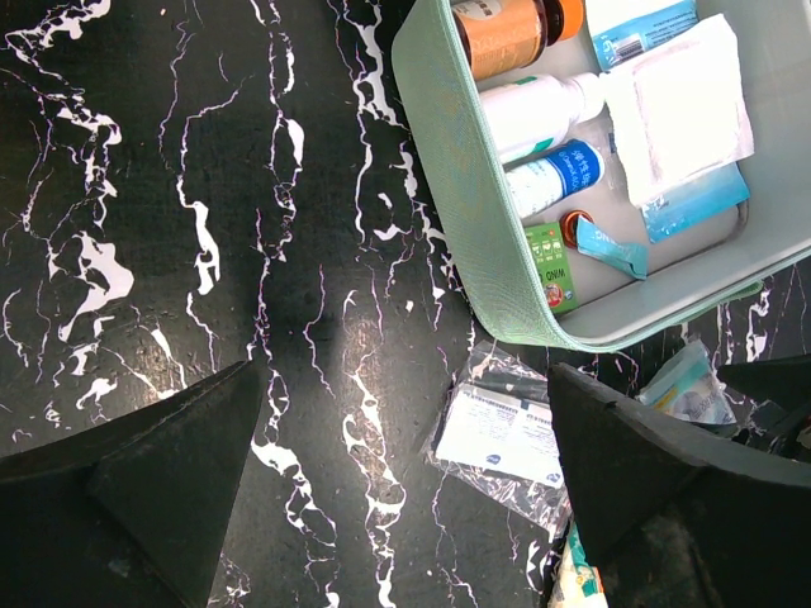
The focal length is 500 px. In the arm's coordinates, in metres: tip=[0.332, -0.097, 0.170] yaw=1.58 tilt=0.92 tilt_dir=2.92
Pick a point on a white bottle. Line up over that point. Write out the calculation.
White bottle: pixel (530, 113)
Where the gripper would land: (325, 345)
Gap right in the image ≈ 0.108 m
Gap up in the image ≈ 0.137 m
Image right, in the arm's axes = (cos(yaw), sin(yaw)) = (cos(1.58), sin(1.58)) = (-0.009, 1.000)
Image up, in the arm's axes = (-sin(yaw), cos(yaw)) = (-1.000, -0.009)
Move = gap right × image right + gap up × image up = 0.108 × (-0.009, 1.000) + 0.137 × (-1.000, -0.009) = (-0.138, 0.107) m
Goal = tip + move = (0.332, -0.097) + (-0.138, 0.107) = (0.194, 0.010) m
Distance to move = √((-0.138)² + 0.107²) = 0.175 m
Lined up before the move (within 0.02 m)? 0.175 ≥ 0.02, so no
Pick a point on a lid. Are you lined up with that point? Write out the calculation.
Lid: pixel (589, 82)
Where the gripper would land: (325, 345)
Gap right in the image ≈ 0.154 m
Gap up in the image ≈ 0.165 m
Image right, in the arm's axes = (cos(yaw), sin(yaw)) = (cos(1.58), sin(1.58)) = (-0.009, 1.000)
Image up, in the arm's axes = (-sin(yaw), cos(yaw)) = (-1.000, -0.009)
Move = gap right × image right + gap up × image up = 0.154 × (-0.009, 1.000) + 0.165 × (-1.000, -0.009) = (-0.166, 0.153) m
Goal = tip + move = (0.332, -0.097) + (-0.166, 0.153) = (0.166, 0.056) m
Distance to move = √((-0.166)² + 0.153²) = 0.226 m
Lined up (within 0.02 m)? 0.226 ≥ 0.02, so no
